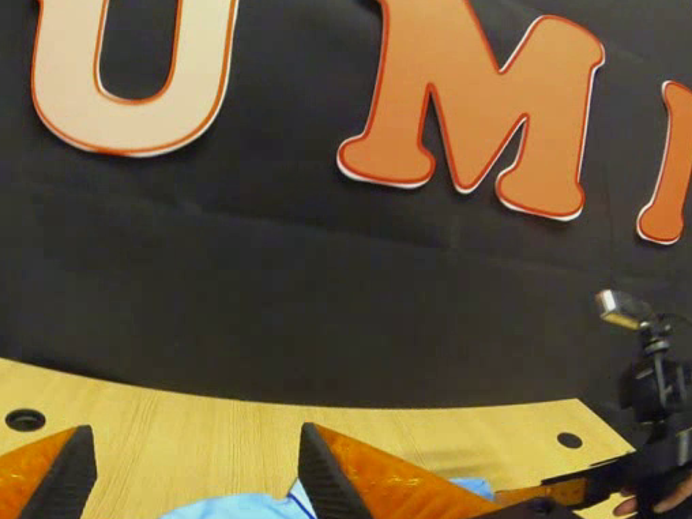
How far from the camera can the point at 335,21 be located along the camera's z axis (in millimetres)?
445

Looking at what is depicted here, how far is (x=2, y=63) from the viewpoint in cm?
39.0

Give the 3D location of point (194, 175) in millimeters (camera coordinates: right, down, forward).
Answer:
(-173, -113, 475)

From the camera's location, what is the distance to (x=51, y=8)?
1.250 ft

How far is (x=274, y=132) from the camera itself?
0.476 meters

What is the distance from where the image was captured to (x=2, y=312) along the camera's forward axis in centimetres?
48.8

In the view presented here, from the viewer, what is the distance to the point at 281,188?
0.498 meters

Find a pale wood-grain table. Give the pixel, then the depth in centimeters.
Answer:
[169, 442], 47.9 centimeters

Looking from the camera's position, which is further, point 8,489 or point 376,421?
point 376,421

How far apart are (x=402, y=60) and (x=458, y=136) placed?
0.398ft

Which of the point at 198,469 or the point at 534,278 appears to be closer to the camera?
the point at 198,469

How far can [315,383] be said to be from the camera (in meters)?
0.623

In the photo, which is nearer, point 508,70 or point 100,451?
point 100,451

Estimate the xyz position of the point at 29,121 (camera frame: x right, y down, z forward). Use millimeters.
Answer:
(-389, -206, 420)

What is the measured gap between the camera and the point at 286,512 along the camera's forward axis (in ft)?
1.307

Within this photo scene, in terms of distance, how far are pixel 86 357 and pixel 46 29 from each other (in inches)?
21.32

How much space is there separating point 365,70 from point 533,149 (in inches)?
9.86

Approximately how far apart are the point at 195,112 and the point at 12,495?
47.3 cm
